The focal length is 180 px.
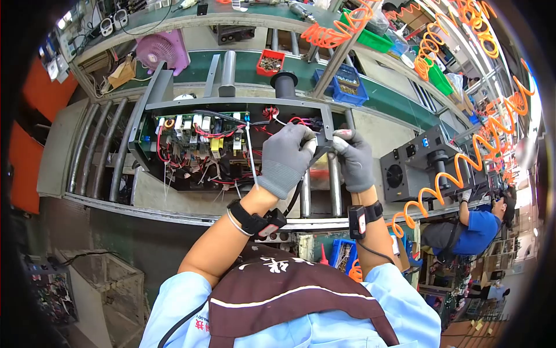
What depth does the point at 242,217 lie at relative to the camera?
10.57 inches

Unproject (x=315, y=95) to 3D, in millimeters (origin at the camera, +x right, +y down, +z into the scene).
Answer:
(190, -435, 838)

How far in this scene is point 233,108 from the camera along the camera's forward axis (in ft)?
0.971

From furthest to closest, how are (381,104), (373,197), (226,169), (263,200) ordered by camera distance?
(381,104)
(226,169)
(373,197)
(263,200)

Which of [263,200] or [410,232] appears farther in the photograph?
[410,232]

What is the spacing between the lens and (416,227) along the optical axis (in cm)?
78.4

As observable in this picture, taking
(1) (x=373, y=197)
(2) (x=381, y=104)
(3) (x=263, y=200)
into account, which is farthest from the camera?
(2) (x=381, y=104)

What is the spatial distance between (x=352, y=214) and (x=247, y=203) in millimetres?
194

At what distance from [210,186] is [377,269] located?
1.875 ft

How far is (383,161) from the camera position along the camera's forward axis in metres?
0.815

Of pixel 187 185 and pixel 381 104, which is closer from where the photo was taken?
pixel 187 185

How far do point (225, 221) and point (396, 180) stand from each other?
2.593 ft

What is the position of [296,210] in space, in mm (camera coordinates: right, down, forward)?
(67, 122, 685)

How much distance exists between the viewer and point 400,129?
100.2 centimetres

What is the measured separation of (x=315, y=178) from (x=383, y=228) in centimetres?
55.7

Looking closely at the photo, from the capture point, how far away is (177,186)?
1.906 ft

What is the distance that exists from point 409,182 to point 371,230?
1.779 feet

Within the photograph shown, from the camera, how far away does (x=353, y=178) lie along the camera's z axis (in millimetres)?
327

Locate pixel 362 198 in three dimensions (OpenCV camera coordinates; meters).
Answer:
(0.171, 0.038, 0.336)

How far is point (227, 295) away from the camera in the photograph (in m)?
0.183

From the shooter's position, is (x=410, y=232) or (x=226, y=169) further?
(x=410, y=232)

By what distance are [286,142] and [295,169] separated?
44mm

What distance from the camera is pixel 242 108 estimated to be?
0.996 ft
